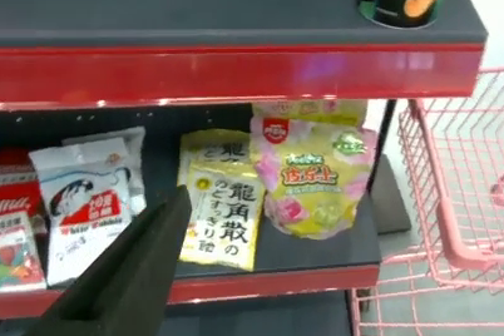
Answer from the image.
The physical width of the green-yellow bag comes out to 16 cm.
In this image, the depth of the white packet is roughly 64 cm.
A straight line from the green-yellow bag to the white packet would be 37 cm long.
